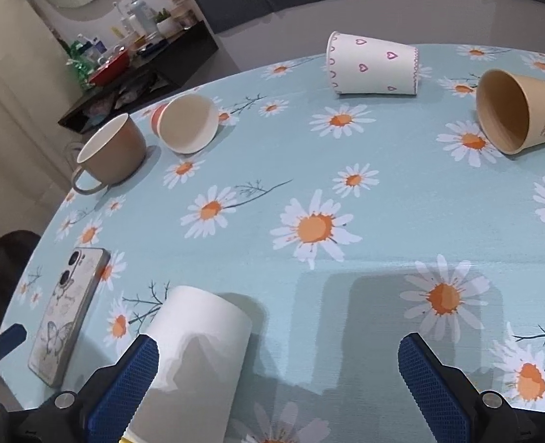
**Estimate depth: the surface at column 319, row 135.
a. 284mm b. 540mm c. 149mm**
a.

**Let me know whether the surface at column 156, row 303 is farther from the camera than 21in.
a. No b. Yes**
a.

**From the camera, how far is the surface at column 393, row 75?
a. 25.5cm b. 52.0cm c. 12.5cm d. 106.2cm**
a.

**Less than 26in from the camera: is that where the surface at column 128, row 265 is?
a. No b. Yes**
b.

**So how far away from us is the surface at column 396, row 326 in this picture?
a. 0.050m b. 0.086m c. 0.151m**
c.

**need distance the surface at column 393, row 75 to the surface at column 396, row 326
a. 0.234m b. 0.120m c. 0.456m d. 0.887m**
a.

